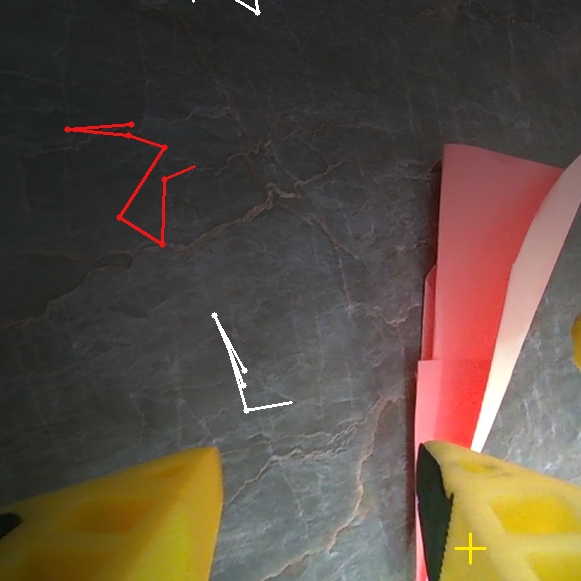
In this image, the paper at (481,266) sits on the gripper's right.
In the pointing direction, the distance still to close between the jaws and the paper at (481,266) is 0.142 m.
